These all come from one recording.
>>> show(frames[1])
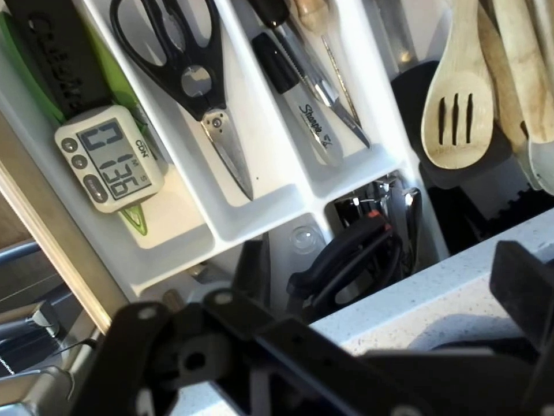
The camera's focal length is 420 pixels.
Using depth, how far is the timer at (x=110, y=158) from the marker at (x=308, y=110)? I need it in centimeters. That's roughly 17.6 cm.
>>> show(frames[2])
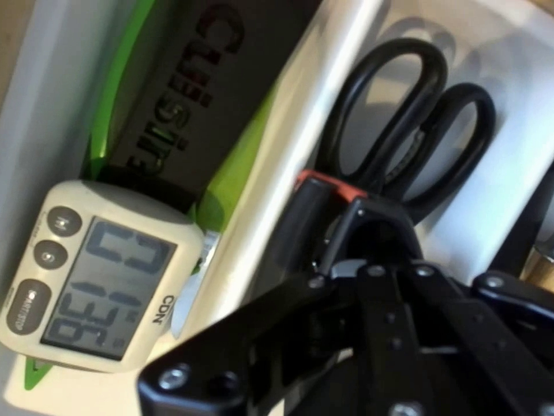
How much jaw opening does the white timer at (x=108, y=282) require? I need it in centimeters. That'd be about 6.2 cm.
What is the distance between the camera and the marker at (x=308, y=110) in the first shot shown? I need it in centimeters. Approximately 38.3 cm.
